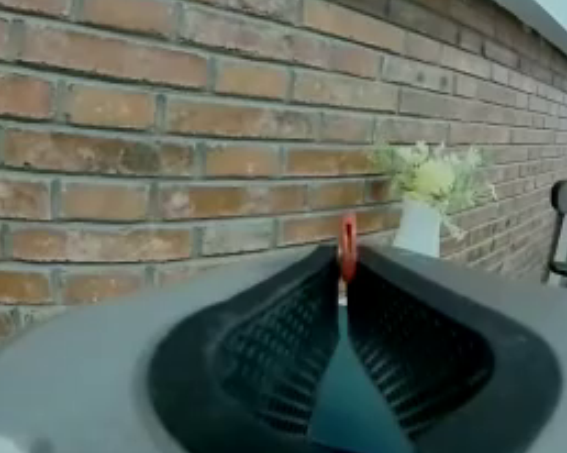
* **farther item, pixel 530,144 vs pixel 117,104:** pixel 530,144
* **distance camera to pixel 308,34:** 17.4 in
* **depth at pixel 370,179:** 24.3 in
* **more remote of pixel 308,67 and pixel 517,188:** pixel 517,188
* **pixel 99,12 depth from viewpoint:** 12.4 in
